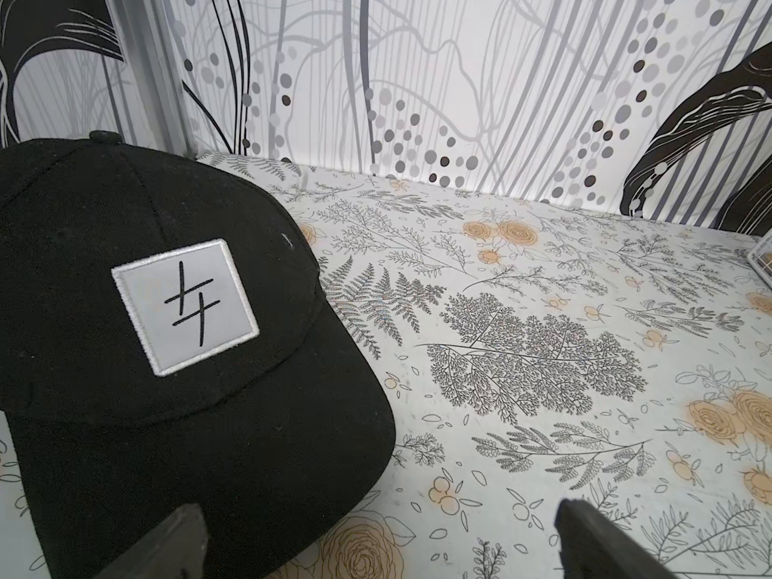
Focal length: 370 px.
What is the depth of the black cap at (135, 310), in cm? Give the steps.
True span ≈ 21.6 cm
Endpoints: (55, 139), (261, 577)
Span in the image = √((261 - 55)² + (577 - 139)²) = 484 px
Depth = focal length × true span / span in the image = 370 × 21.6 / 484 = 16.5 cm
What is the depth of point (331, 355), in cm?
21.7
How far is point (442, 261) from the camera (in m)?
0.317
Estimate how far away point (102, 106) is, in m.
0.339
